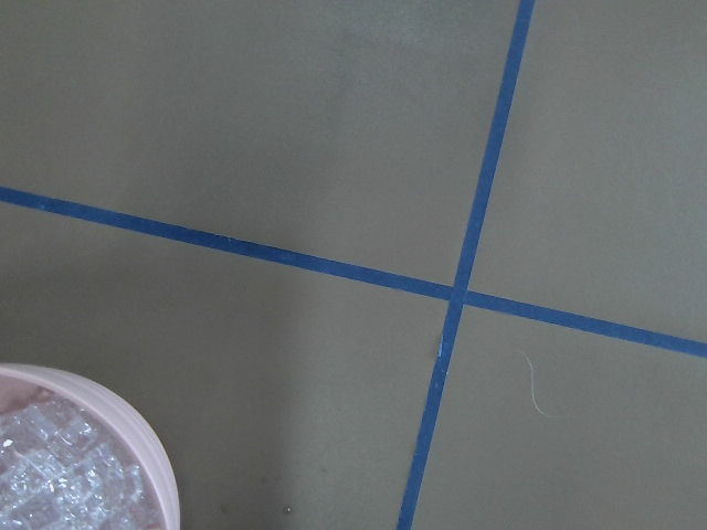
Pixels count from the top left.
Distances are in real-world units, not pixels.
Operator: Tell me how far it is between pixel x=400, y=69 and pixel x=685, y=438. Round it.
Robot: Roughly 13 inches in a straight line.
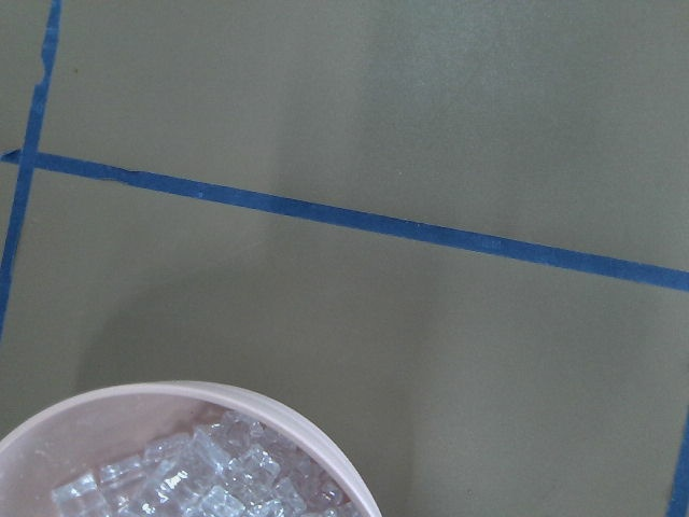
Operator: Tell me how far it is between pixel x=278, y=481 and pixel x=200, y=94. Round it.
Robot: Roughly 9 inches in a straight line.
